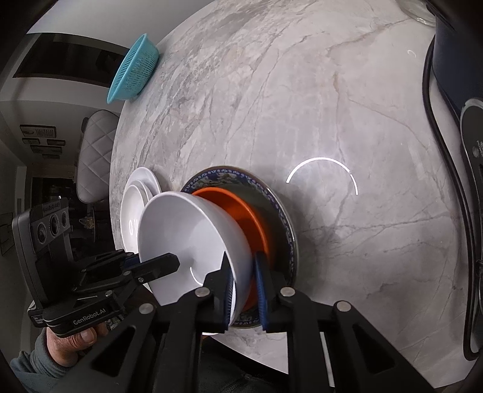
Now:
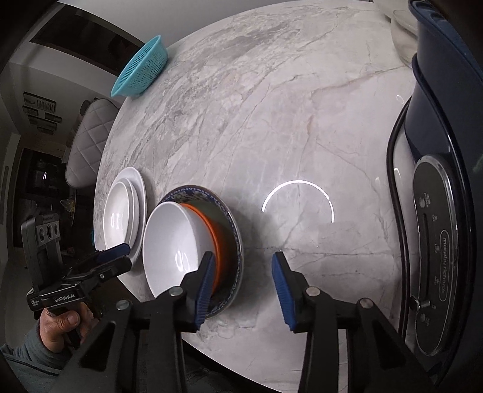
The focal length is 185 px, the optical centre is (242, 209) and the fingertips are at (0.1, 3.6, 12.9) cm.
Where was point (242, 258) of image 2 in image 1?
[296, 244]
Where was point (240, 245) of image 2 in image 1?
[290, 228]
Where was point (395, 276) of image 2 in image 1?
[456, 241]
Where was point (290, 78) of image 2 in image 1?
[299, 40]
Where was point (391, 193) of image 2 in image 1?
[440, 146]
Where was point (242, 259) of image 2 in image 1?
[296, 246]
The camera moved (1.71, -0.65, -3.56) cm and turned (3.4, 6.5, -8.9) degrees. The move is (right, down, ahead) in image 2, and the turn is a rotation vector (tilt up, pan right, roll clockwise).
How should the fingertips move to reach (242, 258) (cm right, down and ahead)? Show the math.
Match in image 1: (296, 244)
Lens distortion: small
Without the rotation = (296, 244) rotated by (-3.4, -6.5, 8.9) degrees = (268, 261)
Shift in x = 268 - 242 = 26 px
Pixels from centre = 268 - 242 = 26 px
Depth = (focal length · move right - pixels from centre · move ahead) / shift = (185 · 1.71 - 26 · (-3.56)) / 26 = (316.35 - (-92.56)) / 26 = 408.91 / 26 = 15.7 cm
Right of the camera = (x - centre x) · depth / focal length = (242 - 242) · 15.7 / 185 = 0.0 cm
Down from the camera = (y - centre y) · depth / focal length = (258 - 209) · 15.7 / 185 = 4.2 cm
Offset = (right, down, depth) - fingertips = (0.0, 4.2, 15.7) - (0.1, 3.6, 12.9) = (-0.1, 0.6, 2.8) cm
Would closing now pinch that exact spot? no
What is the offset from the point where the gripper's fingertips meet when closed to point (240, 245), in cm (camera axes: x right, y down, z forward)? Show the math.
Match in image 1: (290, 228)
Lens distortion: small
Without the rotation = (290, 228) rotated by (-3.4, -6.5, 8.9) degrees = (264, 244)
Shift in x = 264 - 240 = 24 px
Pixels from centre = 264 - 242 = 22 px
Depth = (focal length · move right - pixels from centre · move ahead) / shift = (185 · 1.71 - 22 · (-3.56)) / 24 = (316.35 - (-78.32)) / 24 = 394.67 / 24 = 16.4 cm
Right of the camera = (x - centre x) · depth / focal length = (240 - 242) · 16.4 / 185 = -0.2 cm
Down from the camera = (y - centre y) · depth / focal length = (245 - 209) · 16.4 / 185 = 3.2 cm
Offset = (right, down, depth) - fingertips = (-0.2, 3.2, 16.4) - (0.1, 3.6, 12.9) = (-0.3, -0.4, 3.5) cm
Would closing now pinch that exact spot? no
